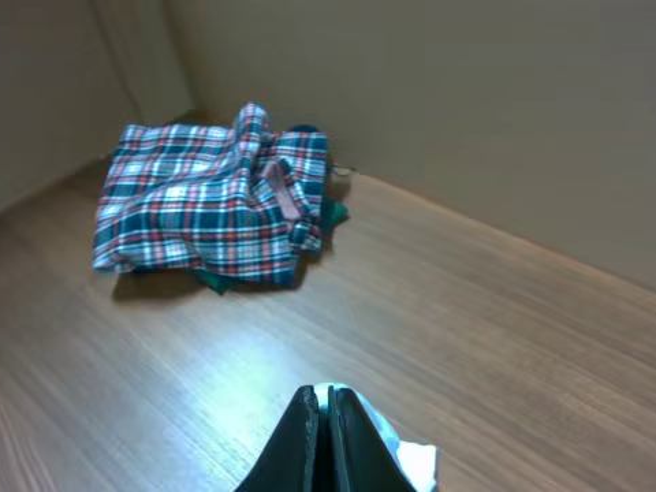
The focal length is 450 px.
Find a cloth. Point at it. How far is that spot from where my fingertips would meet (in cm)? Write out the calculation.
Where the fingertips would meet: pixel (332, 407), depth ≈ 9.5 cm
Cloth: pixel (190, 213), depth ≈ 48.5 cm
Forward = object depth - fingertip depth = 48.5 - 9.5 = 39.0 cm
Right of the fingertips ≈ -15.6 cm
Down from the fingertips ≈ -6.8 cm
Straight-line distance = √(forward² + right² + down²) = √(39.0² + (-15.6)² + (-6.8)²) = 42.6 cm
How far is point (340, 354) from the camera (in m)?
0.439
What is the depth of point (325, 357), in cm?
43.8
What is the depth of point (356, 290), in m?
0.496
